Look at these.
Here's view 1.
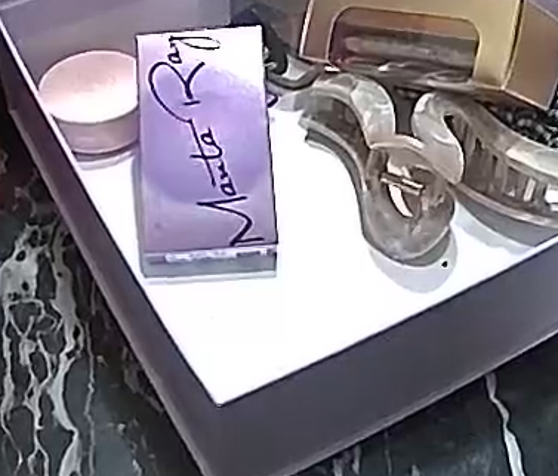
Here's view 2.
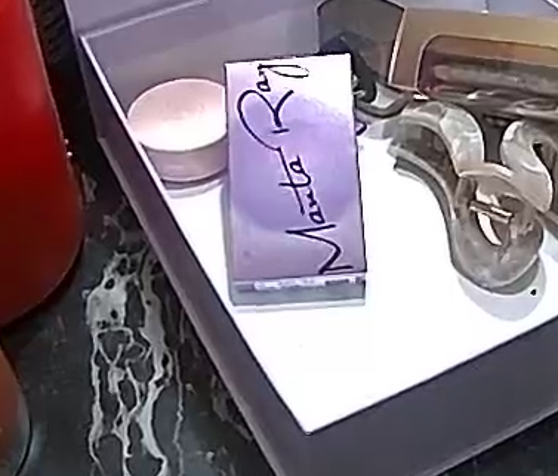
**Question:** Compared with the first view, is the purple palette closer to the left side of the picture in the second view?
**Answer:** no

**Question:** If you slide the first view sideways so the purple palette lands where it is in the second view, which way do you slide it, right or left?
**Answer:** right

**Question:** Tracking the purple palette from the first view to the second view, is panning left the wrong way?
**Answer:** yes

